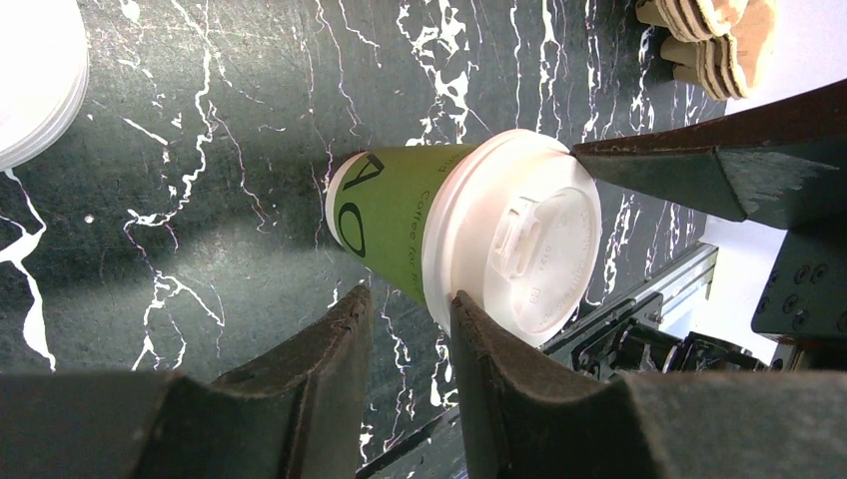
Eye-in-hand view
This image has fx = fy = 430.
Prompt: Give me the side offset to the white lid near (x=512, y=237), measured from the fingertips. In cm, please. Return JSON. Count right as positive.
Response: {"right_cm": 3.5}

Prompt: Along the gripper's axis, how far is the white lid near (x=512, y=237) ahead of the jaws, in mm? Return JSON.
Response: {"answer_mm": 12}

